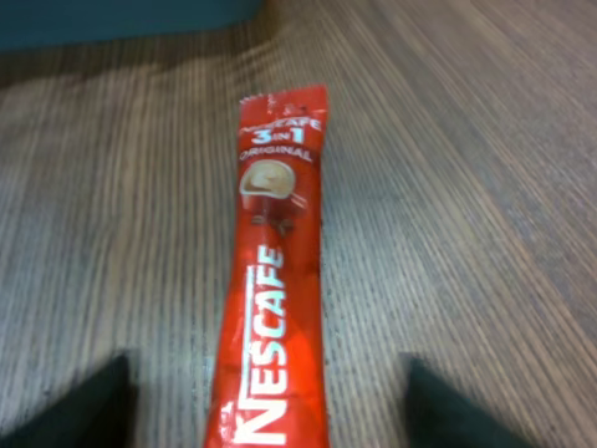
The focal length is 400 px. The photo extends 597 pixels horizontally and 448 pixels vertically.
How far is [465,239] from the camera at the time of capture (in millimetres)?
135

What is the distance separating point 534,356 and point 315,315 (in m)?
0.061

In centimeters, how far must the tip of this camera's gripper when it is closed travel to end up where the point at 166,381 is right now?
2.6

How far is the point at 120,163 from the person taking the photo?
0.464ft

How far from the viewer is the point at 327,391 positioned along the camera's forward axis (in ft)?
0.333

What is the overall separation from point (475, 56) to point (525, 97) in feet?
0.112

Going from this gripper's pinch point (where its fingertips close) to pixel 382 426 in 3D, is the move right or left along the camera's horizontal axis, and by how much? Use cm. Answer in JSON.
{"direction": "right", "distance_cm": 2.8}

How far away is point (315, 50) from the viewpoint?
0.196 meters

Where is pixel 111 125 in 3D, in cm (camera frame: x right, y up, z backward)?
(-7.4, 3.9, -15.3)

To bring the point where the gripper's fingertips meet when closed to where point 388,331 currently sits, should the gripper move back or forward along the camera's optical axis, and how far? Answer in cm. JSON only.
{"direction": "forward", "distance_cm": 1.8}

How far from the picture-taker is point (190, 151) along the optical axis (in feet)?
0.486

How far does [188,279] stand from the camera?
116mm

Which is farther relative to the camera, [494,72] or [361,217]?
[494,72]

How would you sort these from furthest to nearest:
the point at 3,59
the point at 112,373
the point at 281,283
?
the point at 3,59 > the point at 281,283 > the point at 112,373

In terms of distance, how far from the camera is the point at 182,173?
141mm

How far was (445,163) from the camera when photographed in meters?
0.155

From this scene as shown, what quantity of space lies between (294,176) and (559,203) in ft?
0.317

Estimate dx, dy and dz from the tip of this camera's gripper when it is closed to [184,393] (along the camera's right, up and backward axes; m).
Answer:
(-0.020, -0.007, -0.003)

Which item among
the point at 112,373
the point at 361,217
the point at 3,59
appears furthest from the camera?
the point at 3,59

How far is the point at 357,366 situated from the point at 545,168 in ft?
0.359

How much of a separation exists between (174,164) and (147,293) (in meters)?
0.051

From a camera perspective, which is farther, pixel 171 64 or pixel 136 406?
pixel 171 64

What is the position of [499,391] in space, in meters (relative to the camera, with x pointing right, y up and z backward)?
(0.051, -0.043, -0.106)

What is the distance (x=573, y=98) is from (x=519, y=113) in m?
0.032

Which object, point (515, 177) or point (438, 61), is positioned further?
point (438, 61)

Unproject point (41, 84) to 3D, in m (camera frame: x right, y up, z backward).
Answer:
(-0.111, 0.061, -0.165)

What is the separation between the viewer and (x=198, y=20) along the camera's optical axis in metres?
0.194
